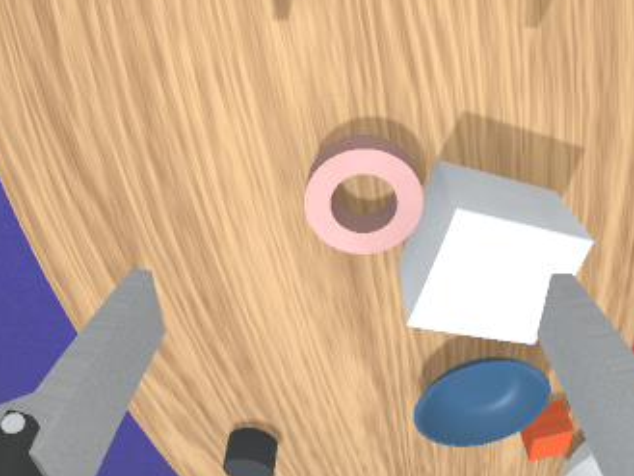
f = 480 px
To aim the arm at the cap, jog it 76 mm to the left and 226 mm down.
In the eye-in-hand camera, the up/down gap between the gripper's aim and the cube near (548, 432) is 207 mm down.
Compared with the fingertips, the cube near (548, 432) sits off to the side by 143 mm to the right.
The bowl near (482, 401) has a depth from the camera of 318 mm.
